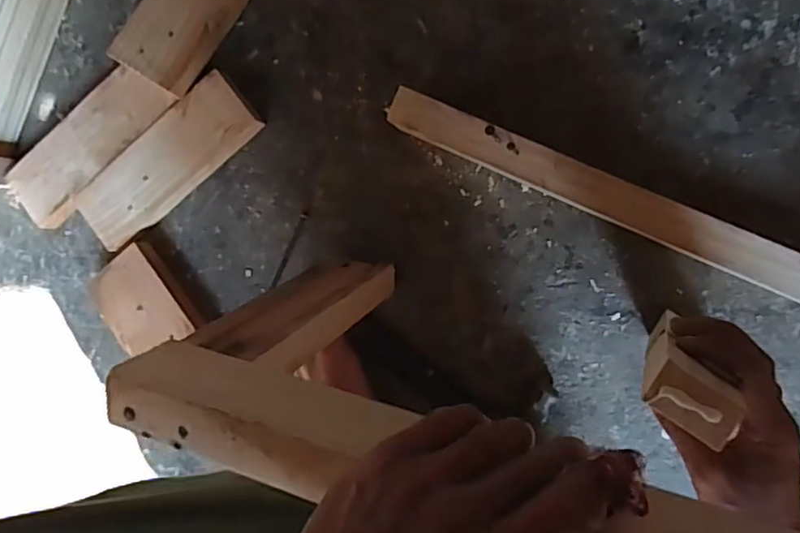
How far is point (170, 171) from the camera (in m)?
0.57
